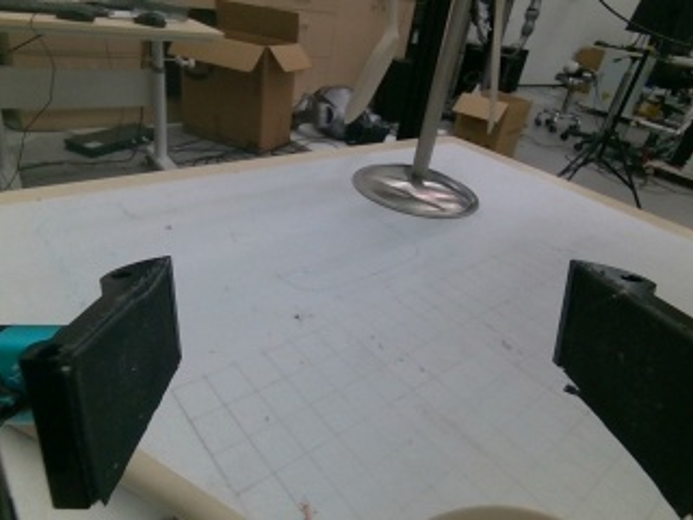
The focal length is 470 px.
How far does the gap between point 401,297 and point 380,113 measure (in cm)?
299.1

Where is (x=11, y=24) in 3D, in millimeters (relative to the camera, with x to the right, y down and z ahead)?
(-875, -615, 1172)

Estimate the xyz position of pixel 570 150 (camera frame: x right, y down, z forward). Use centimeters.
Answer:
(162.3, -79.5, 349.3)

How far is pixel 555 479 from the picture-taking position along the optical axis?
243 mm

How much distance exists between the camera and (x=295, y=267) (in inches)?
14.70

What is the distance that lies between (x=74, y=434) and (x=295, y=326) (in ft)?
0.825

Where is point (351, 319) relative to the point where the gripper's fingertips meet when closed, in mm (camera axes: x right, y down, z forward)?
(0, 34, 213)

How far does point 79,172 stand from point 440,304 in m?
1.969

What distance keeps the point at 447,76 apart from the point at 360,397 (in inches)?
14.09

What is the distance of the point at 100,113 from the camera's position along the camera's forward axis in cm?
227.9

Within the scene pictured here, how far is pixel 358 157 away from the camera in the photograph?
24.76 inches

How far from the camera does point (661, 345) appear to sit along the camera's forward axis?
0.072 metres

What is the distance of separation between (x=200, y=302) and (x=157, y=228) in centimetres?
10.9

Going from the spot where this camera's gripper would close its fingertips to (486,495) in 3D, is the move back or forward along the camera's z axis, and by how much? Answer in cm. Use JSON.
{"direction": "forward", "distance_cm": 11.4}

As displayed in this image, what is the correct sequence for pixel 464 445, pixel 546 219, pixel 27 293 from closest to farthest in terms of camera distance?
pixel 464 445
pixel 27 293
pixel 546 219

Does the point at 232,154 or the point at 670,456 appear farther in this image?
the point at 232,154

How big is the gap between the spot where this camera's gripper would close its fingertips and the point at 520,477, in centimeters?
18.2

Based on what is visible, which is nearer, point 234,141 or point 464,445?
point 464,445

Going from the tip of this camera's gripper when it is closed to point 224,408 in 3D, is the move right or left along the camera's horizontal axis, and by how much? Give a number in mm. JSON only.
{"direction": "left", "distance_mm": 68}

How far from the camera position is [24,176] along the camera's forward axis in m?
1.773

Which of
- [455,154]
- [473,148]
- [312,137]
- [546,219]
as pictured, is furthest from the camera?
[312,137]

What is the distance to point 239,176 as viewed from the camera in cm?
51.4

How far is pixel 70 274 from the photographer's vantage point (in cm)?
31.9

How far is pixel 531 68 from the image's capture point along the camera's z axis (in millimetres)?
4055

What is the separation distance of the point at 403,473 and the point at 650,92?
14.848 feet

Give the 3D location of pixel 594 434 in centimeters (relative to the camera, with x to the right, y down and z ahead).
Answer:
(14.0, 9.9, 27.3)
